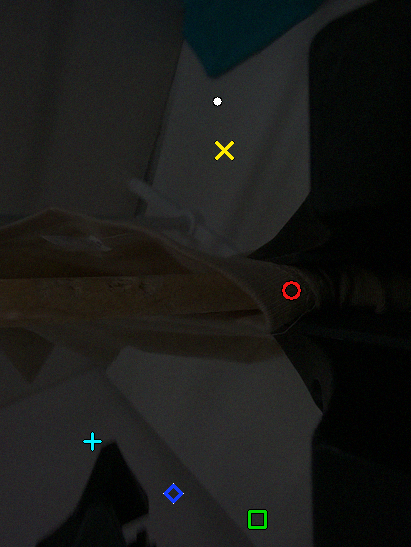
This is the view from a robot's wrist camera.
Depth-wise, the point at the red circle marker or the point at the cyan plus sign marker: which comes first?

the point at the red circle marker

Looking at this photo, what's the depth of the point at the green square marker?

0.677 meters

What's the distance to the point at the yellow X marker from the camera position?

0.606 meters

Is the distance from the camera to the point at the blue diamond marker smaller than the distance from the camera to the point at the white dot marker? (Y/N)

N

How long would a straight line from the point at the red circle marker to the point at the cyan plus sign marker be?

0.882 meters

